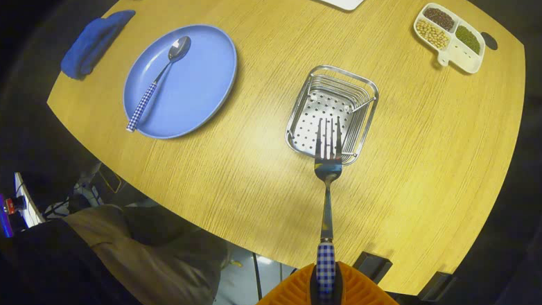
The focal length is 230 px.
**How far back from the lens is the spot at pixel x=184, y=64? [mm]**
330 mm

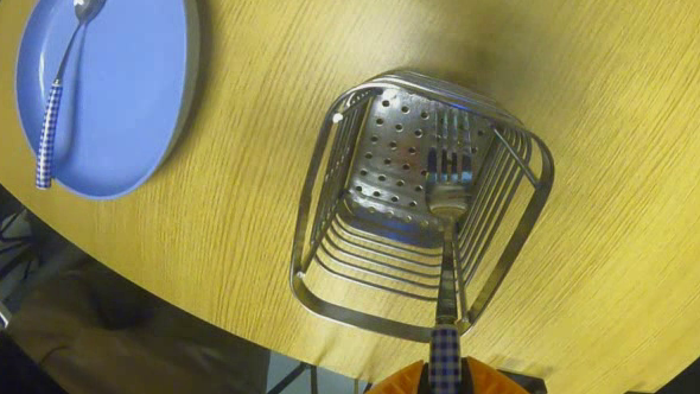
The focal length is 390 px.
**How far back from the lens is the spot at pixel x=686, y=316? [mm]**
223 mm

